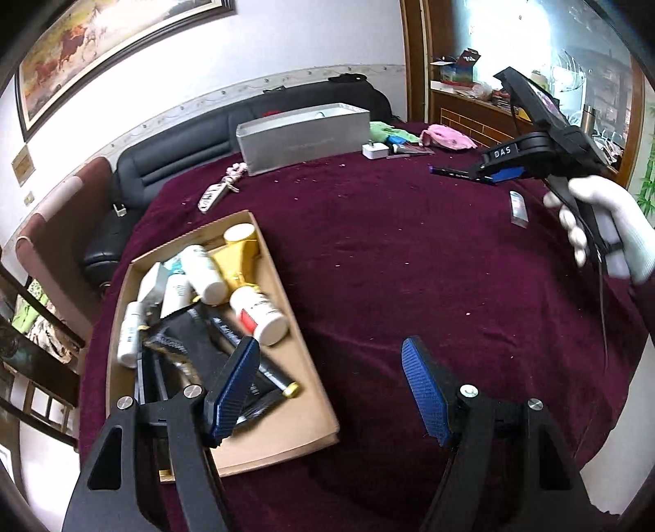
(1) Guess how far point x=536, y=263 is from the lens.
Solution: Roughly 10.0 inches
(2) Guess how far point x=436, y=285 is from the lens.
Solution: Roughly 9.9 inches
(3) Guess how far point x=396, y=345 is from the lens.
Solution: Roughly 8.3 inches
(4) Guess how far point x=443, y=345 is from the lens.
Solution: Roughly 8.1 inches
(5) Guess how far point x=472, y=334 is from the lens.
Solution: Roughly 8.1 inches
